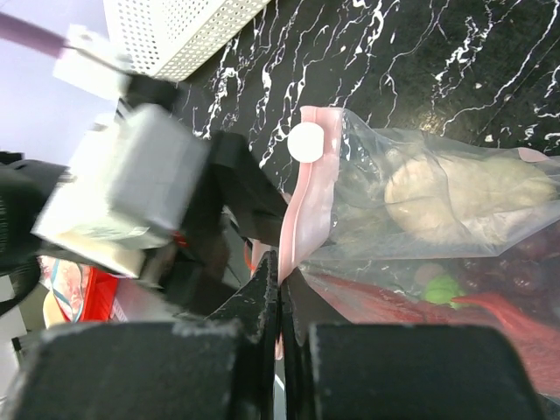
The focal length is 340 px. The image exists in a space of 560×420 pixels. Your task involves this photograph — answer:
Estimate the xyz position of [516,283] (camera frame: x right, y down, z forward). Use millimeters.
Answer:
(182, 54, 265)

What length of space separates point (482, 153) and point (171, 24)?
547 mm

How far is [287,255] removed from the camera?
0.12m

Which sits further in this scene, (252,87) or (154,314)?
(154,314)

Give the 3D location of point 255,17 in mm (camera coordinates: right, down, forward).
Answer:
(-38, -272, 473)

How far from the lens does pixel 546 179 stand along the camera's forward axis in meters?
0.27

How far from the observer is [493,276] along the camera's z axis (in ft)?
0.87

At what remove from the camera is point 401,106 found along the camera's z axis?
35.4 centimetres

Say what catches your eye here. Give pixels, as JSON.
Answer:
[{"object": "pink zip strip", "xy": [308, 206]}, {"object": "radish", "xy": [455, 197]}]

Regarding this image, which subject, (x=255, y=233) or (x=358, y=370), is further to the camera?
(x=255, y=233)

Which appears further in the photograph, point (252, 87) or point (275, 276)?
point (252, 87)

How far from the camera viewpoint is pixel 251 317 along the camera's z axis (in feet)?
0.26

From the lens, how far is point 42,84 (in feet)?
2.12

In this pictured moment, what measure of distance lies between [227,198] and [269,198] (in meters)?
0.02

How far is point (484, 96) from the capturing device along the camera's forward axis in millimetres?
305

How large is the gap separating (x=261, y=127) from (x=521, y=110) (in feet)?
1.01

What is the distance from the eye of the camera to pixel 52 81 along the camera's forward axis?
2.147 ft

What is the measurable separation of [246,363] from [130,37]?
2.240 ft
